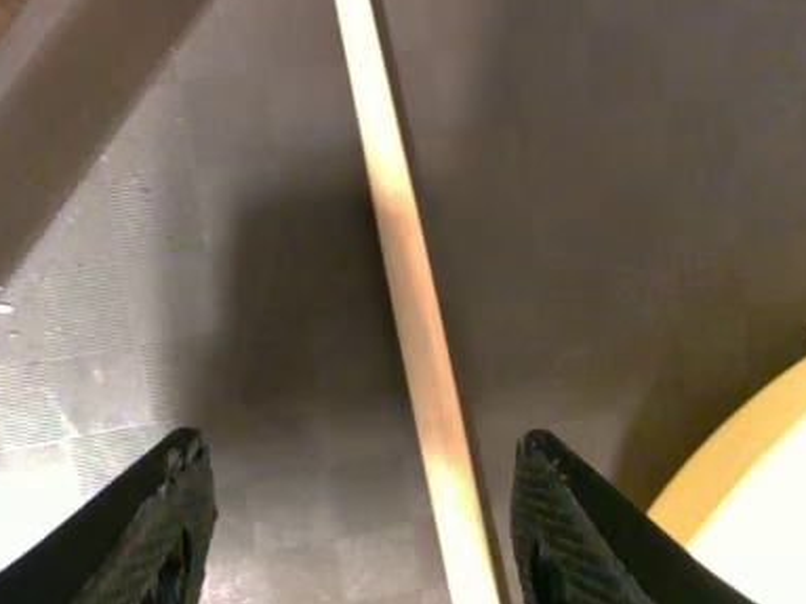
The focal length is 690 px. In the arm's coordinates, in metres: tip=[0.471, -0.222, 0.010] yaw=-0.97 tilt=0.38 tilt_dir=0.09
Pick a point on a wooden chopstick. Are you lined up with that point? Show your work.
Wooden chopstick: at (398, 249)
Going straight down, the gripper lands at: (330, 431)
Error right in the image ≈ 0.011 m
Error up in the image ≈ 0.029 m
Image right, in the arm's axes = (cos(yaw), sin(yaw)) = (cos(-0.97), sin(-0.97)) = (0.565, -0.825)
Image up, in the arm's axes = (-sin(yaw), cos(yaw)) = (0.825, 0.565)
Move = error right · image right + error up · image up = 0.011 · (0.565, -0.825) + 0.029 · (0.825, 0.565) = (0.030, 0.007) m
Target = tip + move = (0.471, -0.222) + (0.030, 0.007) = (0.501, -0.215) m
Length of the move = √(0.030² + 0.007²) = 0.031 m
Lined up (within 0.02 m)? 0.031 ≥ 0.02, so no
